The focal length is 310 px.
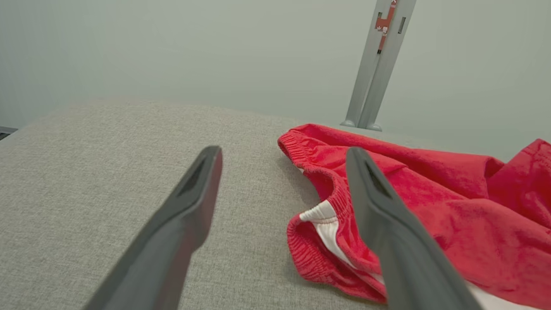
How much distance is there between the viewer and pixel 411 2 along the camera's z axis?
0.635m

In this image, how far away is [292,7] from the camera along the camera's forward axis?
652mm

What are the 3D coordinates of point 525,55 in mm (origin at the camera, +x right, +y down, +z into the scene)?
(568, -225, 679)

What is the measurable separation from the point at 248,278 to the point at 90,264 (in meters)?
0.112

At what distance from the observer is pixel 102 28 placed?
694 millimetres

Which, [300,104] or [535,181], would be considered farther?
[300,104]

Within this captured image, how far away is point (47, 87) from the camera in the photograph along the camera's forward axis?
0.780 m

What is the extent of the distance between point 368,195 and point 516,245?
8.09 inches

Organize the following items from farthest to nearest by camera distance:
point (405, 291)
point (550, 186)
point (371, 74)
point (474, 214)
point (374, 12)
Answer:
point (371, 74) > point (374, 12) > point (550, 186) > point (474, 214) > point (405, 291)

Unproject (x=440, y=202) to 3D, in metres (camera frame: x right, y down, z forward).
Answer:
(0.128, 0.037, 0.241)

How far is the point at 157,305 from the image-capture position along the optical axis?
62 millimetres

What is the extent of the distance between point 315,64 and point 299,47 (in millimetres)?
55

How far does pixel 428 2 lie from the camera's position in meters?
0.631

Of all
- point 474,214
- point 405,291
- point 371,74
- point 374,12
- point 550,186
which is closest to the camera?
point 405,291

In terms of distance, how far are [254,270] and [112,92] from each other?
727mm

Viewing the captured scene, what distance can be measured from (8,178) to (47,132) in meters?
0.091

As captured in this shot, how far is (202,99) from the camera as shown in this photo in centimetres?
77.7

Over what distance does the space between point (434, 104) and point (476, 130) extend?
0.141 metres

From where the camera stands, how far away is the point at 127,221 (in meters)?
0.251

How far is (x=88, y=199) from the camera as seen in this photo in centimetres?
26.7

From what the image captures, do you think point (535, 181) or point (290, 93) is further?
point (290, 93)

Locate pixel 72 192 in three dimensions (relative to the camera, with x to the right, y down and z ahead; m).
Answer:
(-0.181, 0.034, 0.272)

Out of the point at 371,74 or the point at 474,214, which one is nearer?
the point at 474,214
